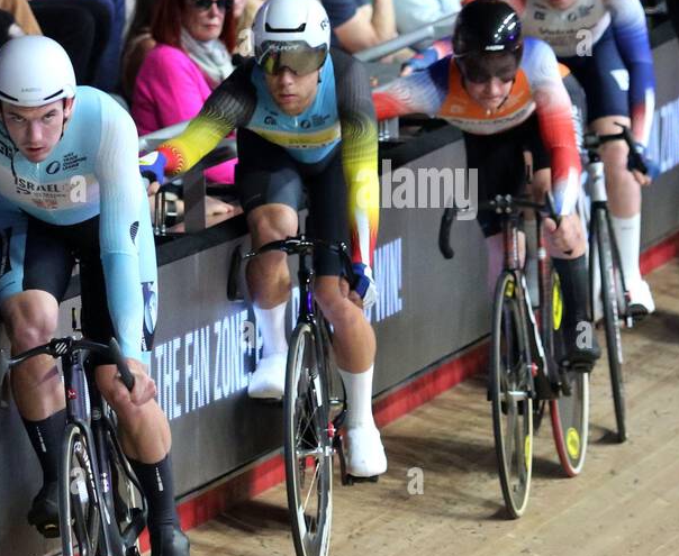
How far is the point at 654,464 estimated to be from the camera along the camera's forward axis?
55.1ft

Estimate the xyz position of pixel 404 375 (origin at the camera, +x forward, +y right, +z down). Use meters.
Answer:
(17.41, 0.22, 0.34)

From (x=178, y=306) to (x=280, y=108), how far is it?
678mm

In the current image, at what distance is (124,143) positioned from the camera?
1331 centimetres

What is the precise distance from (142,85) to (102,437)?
3.37m

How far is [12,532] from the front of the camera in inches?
557

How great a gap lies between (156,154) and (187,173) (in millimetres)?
193

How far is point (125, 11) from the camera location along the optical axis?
1826cm

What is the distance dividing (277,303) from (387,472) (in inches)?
56.5

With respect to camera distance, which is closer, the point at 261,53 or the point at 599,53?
the point at 261,53

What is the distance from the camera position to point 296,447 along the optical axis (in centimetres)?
1458

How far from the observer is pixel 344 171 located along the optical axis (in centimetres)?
1512

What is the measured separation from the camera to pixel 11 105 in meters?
13.0

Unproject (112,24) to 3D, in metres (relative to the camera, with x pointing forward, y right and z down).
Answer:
(17.96, -0.81, -0.90)

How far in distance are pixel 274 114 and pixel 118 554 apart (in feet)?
7.20

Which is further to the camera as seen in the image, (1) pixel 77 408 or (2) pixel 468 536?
(2) pixel 468 536

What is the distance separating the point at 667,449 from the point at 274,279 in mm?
2213

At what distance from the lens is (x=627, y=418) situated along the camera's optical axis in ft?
57.7

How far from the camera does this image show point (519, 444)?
15.9 meters

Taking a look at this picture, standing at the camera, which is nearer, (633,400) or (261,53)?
(261,53)

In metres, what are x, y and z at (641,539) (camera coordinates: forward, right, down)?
(15.63, 0.94, 0.81)
